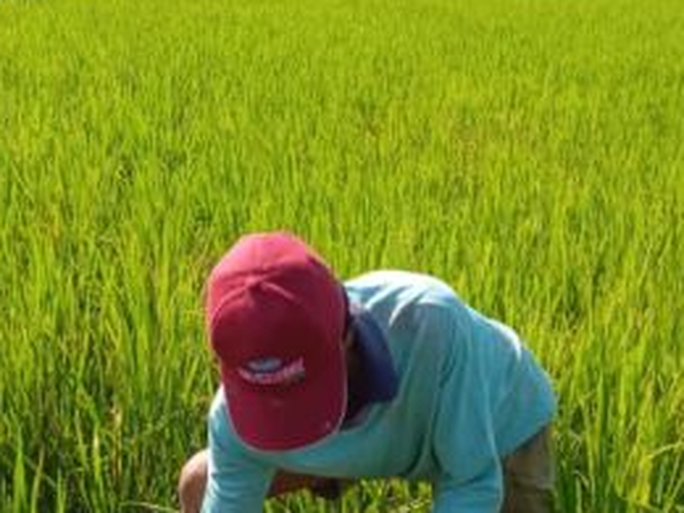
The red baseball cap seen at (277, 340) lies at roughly 1.74 m from the camera.
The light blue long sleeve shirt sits 2.06 m from the camera.
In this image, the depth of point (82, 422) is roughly 2.76 m.
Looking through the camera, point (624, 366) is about 2.46 m away.
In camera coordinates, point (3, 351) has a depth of 2.75 m.
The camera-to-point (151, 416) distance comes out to 2.70 m.
